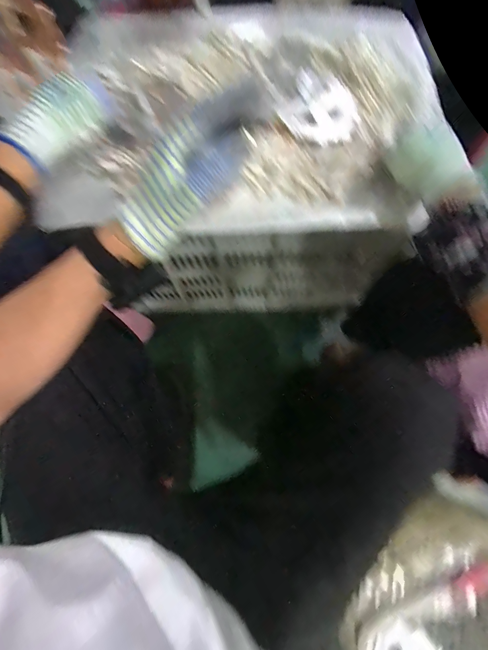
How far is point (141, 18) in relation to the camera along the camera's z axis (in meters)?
0.546

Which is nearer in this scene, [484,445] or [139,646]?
[139,646]

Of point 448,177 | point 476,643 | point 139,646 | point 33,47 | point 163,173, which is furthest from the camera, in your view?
point 476,643

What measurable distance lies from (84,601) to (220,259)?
1.645 feet

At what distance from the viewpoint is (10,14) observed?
396 mm

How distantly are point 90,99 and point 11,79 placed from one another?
25.7 centimetres

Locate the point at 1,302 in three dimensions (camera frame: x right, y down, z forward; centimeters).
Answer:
(-23.0, -2.1, 27.2)

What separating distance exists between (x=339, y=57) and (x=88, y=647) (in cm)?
72.3

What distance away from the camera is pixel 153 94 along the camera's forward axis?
498 mm

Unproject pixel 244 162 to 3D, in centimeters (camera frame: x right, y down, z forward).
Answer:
(0.1, -23.6, 41.7)

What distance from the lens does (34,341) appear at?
27.6 cm

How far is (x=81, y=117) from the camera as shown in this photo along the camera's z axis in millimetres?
386

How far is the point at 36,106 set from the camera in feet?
1.186

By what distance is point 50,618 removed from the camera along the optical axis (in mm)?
158

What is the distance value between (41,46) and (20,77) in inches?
3.11

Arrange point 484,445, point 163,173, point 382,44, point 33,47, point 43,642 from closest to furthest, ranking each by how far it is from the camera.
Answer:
point 43,642 → point 163,173 → point 484,445 → point 33,47 → point 382,44

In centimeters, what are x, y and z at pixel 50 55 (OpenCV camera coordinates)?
(-29.9, -41.6, 44.4)

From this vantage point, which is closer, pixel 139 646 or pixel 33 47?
pixel 139 646

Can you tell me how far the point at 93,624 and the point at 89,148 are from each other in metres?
0.520

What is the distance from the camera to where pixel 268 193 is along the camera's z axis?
44.6 centimetres

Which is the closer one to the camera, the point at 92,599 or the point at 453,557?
the point at 92,599

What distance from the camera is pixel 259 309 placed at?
2.596 ft
